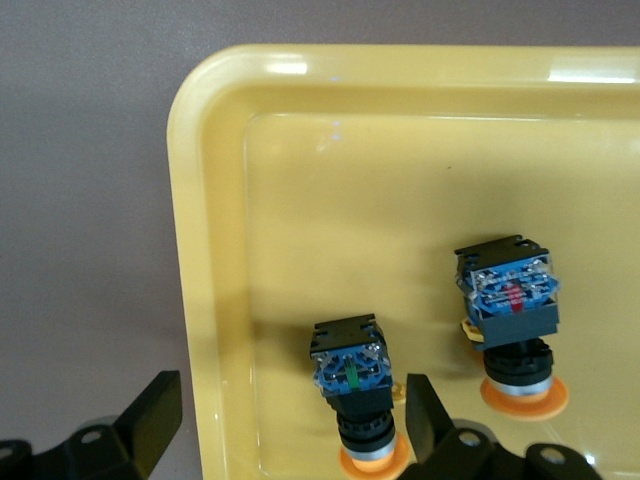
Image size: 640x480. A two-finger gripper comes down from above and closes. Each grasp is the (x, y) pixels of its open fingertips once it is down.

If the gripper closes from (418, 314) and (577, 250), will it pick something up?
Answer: Yes

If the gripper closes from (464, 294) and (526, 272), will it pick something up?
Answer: No

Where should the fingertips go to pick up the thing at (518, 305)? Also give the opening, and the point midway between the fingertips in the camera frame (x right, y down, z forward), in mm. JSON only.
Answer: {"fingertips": [[438, 332], [560, 306]], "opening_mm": 59, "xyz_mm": [87, 39, 190]}

